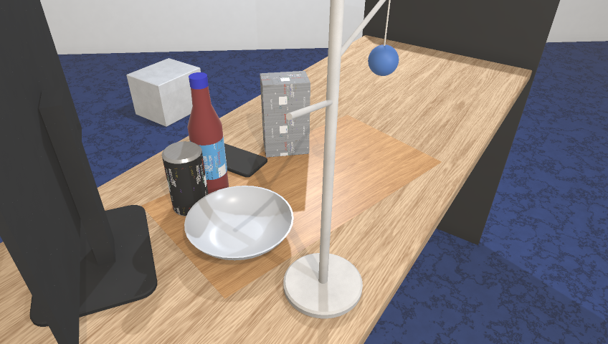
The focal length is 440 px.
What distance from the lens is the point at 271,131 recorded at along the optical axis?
0.908m

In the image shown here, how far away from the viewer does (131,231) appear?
2.419 feet

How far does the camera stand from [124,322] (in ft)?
1.983

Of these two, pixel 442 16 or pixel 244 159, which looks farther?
pixel 442 16

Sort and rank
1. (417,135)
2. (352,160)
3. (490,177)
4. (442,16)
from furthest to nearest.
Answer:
(490,177) > (442,16) > (417,135) > (352,160)

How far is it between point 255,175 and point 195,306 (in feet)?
1.071

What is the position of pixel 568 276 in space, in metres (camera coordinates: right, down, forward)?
(0.999, 0.393, 1.652)

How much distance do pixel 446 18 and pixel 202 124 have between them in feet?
3.340

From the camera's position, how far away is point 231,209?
0.787 meters

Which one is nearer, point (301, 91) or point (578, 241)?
point (301, 91)

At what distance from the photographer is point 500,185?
211.4cm

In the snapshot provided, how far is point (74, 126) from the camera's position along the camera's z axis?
586 mm

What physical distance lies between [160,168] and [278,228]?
1.039ft

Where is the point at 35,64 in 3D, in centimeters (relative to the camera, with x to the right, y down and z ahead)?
(-34.5, -13.8, 56.2)

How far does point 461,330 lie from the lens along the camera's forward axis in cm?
145.6

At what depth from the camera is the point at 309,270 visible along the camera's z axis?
666mm

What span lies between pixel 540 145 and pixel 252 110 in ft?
6.351
